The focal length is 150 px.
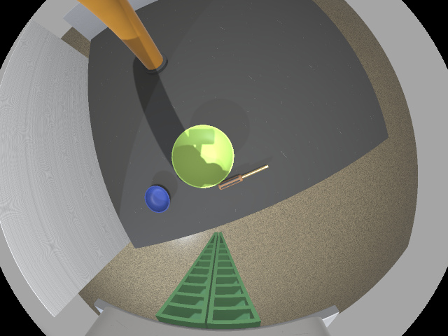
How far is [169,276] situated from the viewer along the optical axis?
1458 millimetres

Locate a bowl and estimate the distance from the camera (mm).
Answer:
(202, 156), 437 mm

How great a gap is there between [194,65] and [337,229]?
2.18 metres

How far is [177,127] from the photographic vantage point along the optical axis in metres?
0.43

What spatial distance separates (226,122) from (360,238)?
266.9cm

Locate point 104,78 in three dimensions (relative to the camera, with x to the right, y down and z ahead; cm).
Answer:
(-49.6, -37.2, 41.1)

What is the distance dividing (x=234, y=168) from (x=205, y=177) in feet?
0.30

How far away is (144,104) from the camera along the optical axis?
42.6cm

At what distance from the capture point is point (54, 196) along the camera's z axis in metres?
0.27

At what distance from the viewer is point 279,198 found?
1.489 feet

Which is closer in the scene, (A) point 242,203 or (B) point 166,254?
(A) point 242,203

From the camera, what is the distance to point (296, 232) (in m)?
1.44

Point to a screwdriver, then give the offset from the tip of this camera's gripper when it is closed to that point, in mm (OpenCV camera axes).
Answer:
(238, 179), offset (46, -36, 288)

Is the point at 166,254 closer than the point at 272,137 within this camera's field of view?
No

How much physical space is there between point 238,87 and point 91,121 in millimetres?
576

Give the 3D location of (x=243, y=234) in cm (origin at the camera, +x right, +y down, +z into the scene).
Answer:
(20.1, 66.8, 143.0)

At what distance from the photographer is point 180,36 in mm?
408

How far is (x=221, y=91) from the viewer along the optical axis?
0.43 m
